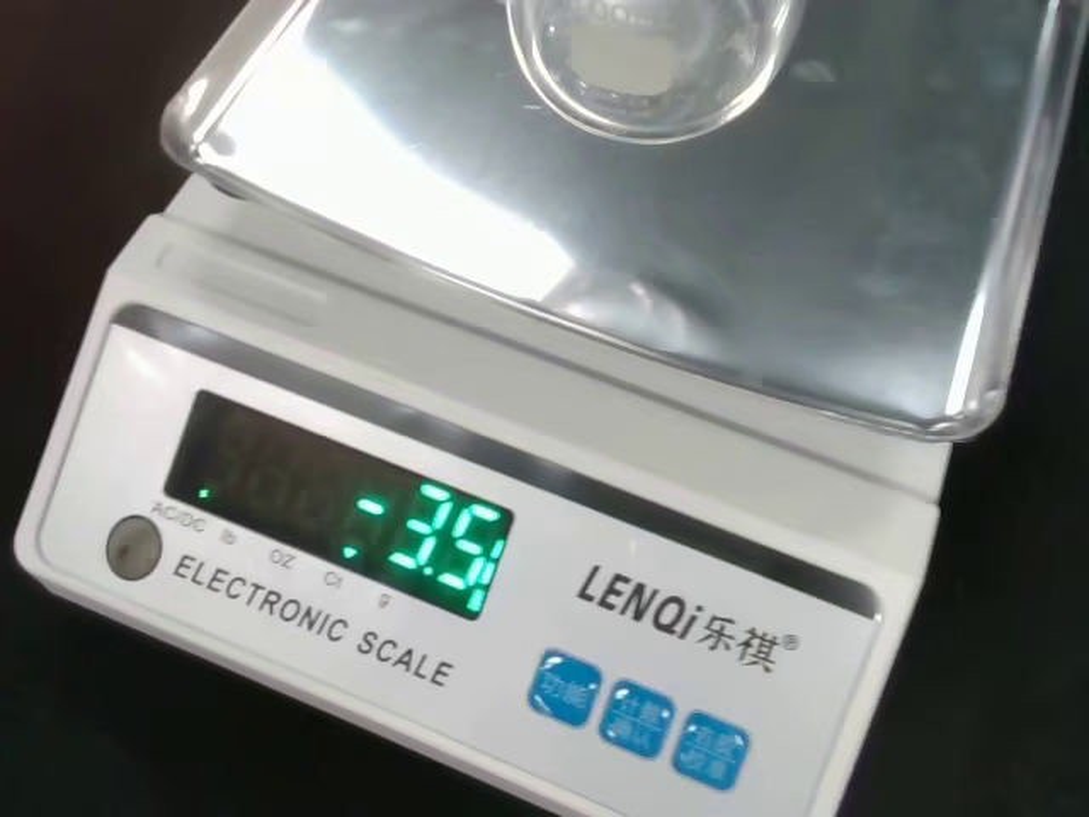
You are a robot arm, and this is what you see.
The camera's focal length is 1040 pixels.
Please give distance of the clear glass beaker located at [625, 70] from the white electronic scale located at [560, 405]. About 8.4 centimetres, straight-line.
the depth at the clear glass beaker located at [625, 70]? Looks like 24.8 centimetres.
